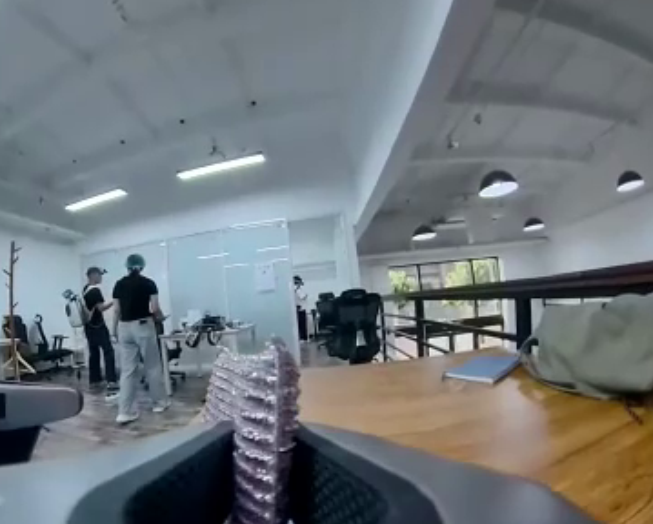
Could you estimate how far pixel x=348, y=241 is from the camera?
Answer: 4.18 m.
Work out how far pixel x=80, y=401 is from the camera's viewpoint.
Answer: 0.14 m.
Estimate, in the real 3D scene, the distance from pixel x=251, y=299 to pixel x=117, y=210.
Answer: 2.97 m.
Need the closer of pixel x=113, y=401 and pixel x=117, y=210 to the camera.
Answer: Pixel x=113, y=401.
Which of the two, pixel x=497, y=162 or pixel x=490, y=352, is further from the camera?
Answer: Pixel x=497, y=162.
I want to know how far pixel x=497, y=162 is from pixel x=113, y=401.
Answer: 6.91 m.
